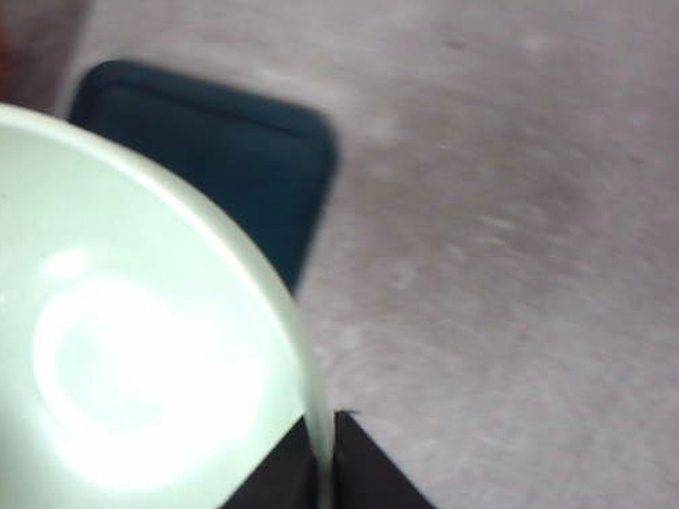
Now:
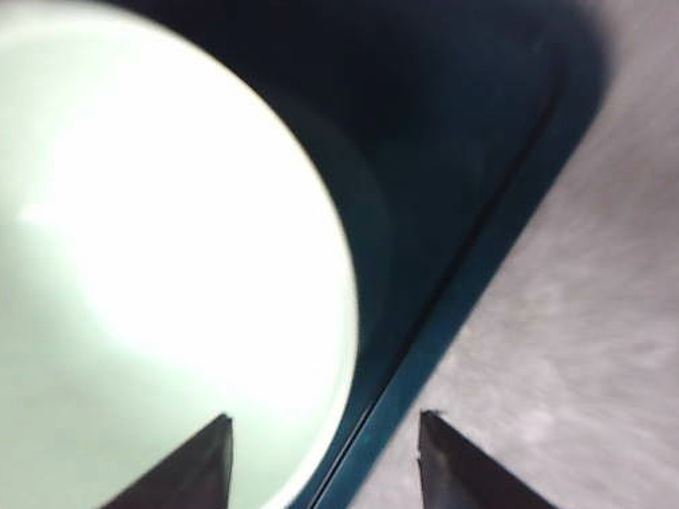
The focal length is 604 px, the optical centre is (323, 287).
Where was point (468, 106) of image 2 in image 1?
[275, 169]
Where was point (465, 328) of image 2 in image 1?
[300, 287]
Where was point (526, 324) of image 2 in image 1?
[332, 278]
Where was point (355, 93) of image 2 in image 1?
[220, 174]
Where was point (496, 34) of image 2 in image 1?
[281, 133]
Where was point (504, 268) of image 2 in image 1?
[313, 249]
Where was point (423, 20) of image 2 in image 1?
[247, 134]
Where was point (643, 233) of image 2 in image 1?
[378, 216]
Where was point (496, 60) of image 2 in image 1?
[284, 145]
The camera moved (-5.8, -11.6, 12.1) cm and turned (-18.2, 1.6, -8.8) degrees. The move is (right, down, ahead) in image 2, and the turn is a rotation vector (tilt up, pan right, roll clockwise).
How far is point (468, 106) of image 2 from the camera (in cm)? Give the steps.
Match in image 1: (275, 169)
Lens distortion: small
With the camera's turn undone = (275, 169) rotated by (18.2, -1.6, 8.8) degrees = (288, -60)
Disparity in x = 288 − 468 = -180 px
Pixels from centre = 288 − 323 = -35 px
Depth = (focal length × move right − pixels from centre × move ahead) ÷ disparity = (604 × (-5.8) − (-35) × 12.1) ÷ (-180) = (-3503.2 − (-423.5)) ÷ (-180) = -3079.7 ÷ (-180) = 17.1 cm
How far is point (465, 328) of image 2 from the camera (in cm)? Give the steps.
Match in image 1: (300, 287)
Lens distortion: small
With the camera's turn undone = (300, 287) rotated by (18.2, -1.6, 8.8) degrees = (297, 84)
Disparity in y = 84 − 328 = -244 px
Pixels from centre = 84 − 287 = -203 px
Depth = (focal length × move down − pixels from centre × move ahead) ÷ disparity = (604 × (-11.6) − (-203) × 12.1) ÷ (-244) = (-7006.4 − (-2456.3)) ÷ (-244) = -4550.1 ÷ (-244) = 18.6 cm
